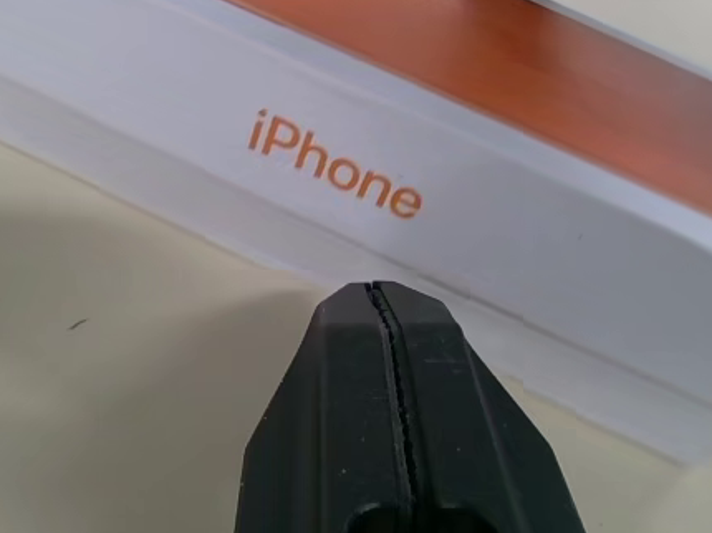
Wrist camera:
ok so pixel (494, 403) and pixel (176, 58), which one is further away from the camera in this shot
pixel (176, 58)
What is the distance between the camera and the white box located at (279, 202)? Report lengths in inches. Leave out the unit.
4.3
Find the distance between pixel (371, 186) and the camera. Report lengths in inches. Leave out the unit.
4.0
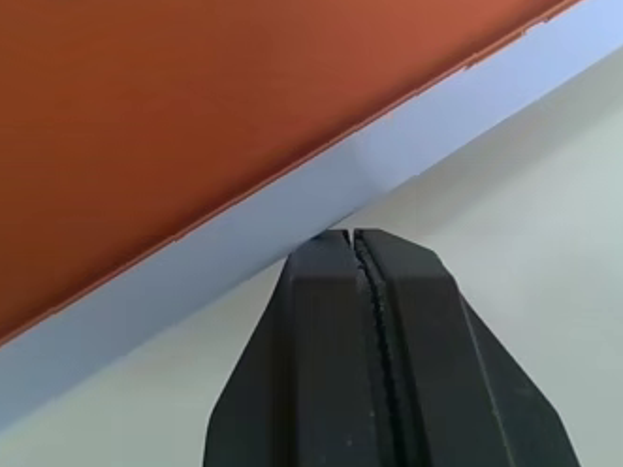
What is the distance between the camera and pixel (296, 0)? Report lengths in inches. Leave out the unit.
3.7
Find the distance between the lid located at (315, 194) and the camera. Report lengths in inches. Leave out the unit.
3.6
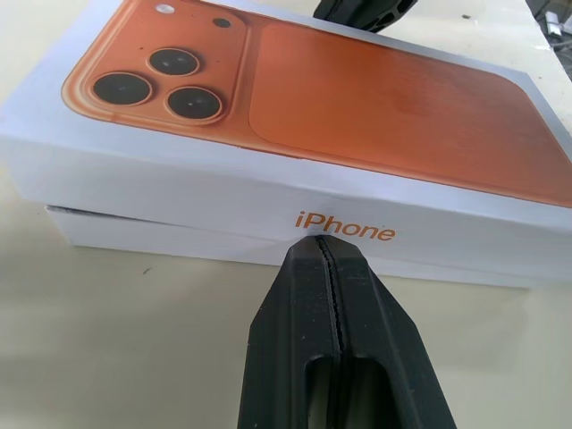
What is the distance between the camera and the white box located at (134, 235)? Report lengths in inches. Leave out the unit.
3.9
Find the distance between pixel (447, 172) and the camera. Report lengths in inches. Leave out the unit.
3.8
